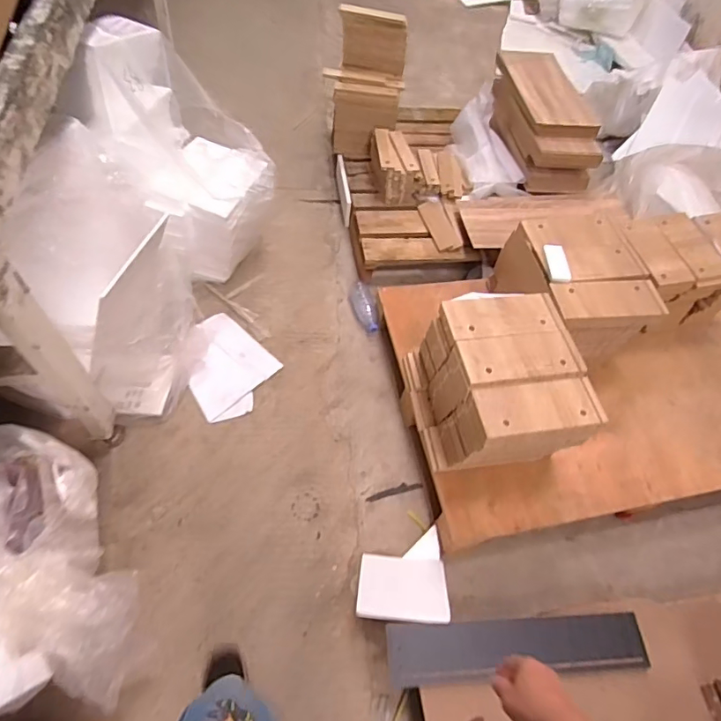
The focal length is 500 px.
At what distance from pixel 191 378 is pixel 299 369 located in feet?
1.03

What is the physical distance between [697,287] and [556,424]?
727 millimetres

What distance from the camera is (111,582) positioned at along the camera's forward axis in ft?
2.79

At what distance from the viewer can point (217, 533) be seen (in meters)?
1.26

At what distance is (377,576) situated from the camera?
119.5cm

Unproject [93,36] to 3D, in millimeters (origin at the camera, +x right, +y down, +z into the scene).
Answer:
(-649, -789, 1211)

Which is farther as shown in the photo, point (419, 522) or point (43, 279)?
point (419, 522)

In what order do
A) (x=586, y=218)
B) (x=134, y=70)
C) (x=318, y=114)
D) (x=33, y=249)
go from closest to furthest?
(x=33, y=249)
(x=134, y=70)
(x=586, y=218)
(x=318, y=114)

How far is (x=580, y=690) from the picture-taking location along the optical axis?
3.503ft

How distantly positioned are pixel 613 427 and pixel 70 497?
1.35m

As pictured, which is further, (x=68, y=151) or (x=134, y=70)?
(x=134, y=70)

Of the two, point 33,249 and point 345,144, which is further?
point 345,144

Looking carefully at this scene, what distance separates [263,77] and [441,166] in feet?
3.29

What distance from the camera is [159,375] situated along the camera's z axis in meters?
1.41

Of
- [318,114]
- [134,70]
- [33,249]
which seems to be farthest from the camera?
[318,114]

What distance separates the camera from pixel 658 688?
1056 mm

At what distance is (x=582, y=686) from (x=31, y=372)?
1338 millimetres

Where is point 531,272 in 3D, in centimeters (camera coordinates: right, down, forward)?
(46.6, -23.8, 135.2)

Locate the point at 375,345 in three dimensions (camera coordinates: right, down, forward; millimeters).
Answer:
(47, -47, 1622)

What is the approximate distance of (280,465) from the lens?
4.531ft

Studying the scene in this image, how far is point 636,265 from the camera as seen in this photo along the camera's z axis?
1.38 metres

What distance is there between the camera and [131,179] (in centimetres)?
139.0

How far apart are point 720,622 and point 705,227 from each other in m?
1.06
